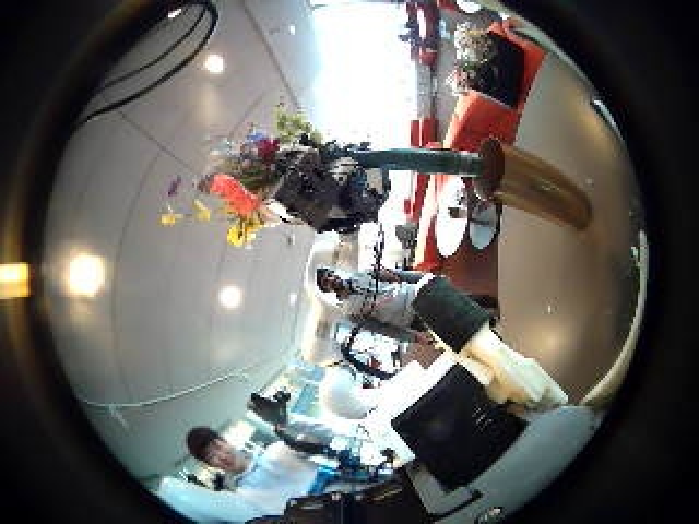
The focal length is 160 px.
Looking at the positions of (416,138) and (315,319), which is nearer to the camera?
(315,319)

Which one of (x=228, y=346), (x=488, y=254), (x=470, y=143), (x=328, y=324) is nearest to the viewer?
(x=328, y=324)

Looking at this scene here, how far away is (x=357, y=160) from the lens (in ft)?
0.653

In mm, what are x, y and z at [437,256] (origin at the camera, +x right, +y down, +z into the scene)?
(1600, -23, 2591)

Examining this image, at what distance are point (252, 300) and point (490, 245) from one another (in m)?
3.235

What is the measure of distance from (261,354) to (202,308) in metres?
1.570

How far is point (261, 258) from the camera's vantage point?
2430mm

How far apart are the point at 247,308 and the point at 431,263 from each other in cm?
309.0

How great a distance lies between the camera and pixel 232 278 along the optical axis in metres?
1.916

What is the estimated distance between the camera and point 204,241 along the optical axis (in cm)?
145.9

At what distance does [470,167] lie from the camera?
169 mm

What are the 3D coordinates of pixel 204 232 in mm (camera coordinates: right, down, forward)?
(-1534, -278, 1445)

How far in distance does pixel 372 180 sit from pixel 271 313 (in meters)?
3.163

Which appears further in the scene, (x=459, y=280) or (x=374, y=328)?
(x=459, y=280)

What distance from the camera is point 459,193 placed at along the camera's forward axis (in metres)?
1.305

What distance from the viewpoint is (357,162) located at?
7.75 inches

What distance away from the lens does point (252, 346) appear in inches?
90.69

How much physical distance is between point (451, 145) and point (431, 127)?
2.855 m

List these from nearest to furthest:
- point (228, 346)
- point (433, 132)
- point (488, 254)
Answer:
point (488, 254), point (228, 346), point (433, 132)

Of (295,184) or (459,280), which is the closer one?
(295,184)

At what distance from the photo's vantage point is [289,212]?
16.3 cm

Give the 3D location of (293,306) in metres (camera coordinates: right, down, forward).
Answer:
(-1.150, 1.112, 3.571)

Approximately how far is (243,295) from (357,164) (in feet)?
8.264
